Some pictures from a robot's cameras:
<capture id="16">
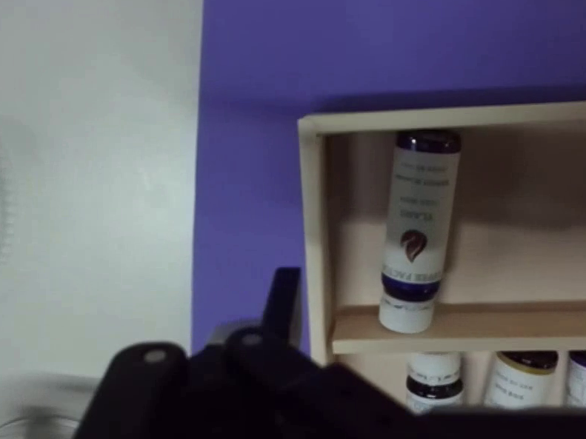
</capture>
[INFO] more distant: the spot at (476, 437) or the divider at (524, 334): The divider at (524, 334).
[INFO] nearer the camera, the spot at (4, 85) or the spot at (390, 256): The spot at (390, 256).
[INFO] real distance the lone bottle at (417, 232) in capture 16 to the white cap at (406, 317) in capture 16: 36 mm.
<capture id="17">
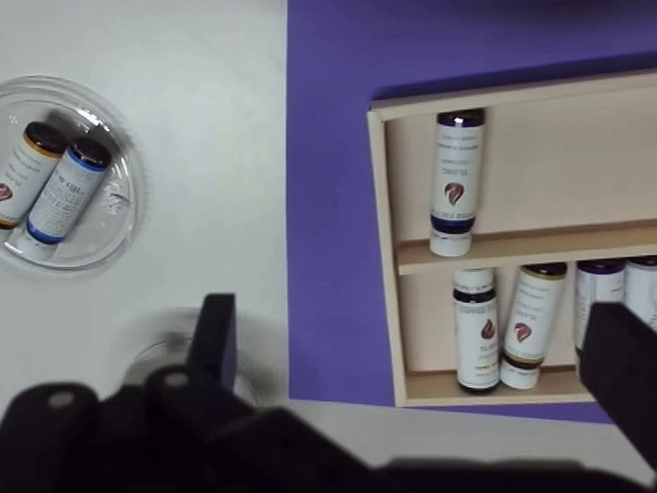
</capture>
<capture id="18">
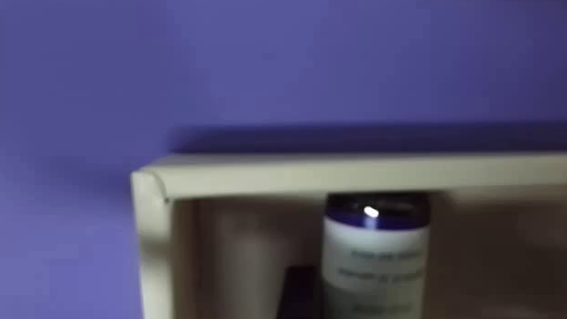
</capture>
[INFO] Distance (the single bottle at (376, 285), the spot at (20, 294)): 94 mm.
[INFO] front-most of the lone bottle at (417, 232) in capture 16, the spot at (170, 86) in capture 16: The lone bottle at (417, 232) in capture 16.
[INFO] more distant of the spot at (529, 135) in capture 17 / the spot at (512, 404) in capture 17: The spot at (512, 404) in capture 17.
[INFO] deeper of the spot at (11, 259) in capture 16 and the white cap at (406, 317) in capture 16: The spot at (11, 259) in capture 16.
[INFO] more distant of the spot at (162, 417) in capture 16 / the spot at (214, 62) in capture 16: The spot at (214, 62) in capture 16.
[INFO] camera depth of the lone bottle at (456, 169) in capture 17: 333 mm.
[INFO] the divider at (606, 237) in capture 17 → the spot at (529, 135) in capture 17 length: 69 mm.
